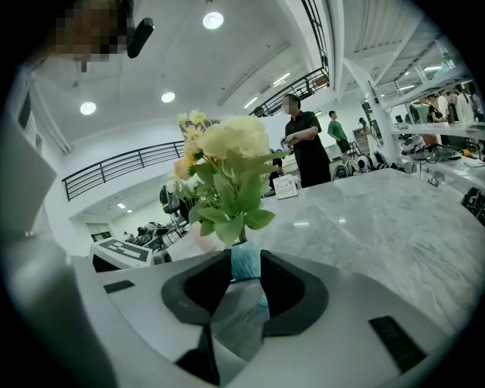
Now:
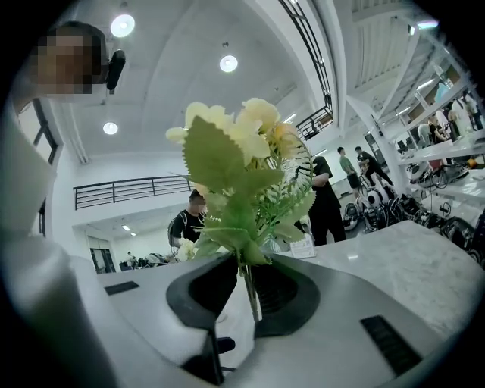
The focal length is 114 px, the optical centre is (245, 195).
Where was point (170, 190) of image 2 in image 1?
[159, 159]
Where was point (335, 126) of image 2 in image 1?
[331, 89]
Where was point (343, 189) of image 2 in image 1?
[335, 153]
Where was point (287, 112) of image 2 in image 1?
[280, 71]
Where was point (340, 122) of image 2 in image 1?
[336, 85]
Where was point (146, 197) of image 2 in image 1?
[135, 170]
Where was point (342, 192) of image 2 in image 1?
[334, 156]
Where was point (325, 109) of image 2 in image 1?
[321, 70]
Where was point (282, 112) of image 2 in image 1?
[274, 71]
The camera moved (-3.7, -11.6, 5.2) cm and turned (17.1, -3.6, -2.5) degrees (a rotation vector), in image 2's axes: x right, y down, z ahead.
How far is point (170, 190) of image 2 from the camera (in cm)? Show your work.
In image 1: (159, 159)
Lens distortion: too large to triangulate
Depth by eye ≈ 412.9 cm
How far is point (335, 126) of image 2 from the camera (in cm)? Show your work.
In image 1: (331, 89)
Lens distortion: too large to triangulate
Depth by eye ≈ 325.5 cm
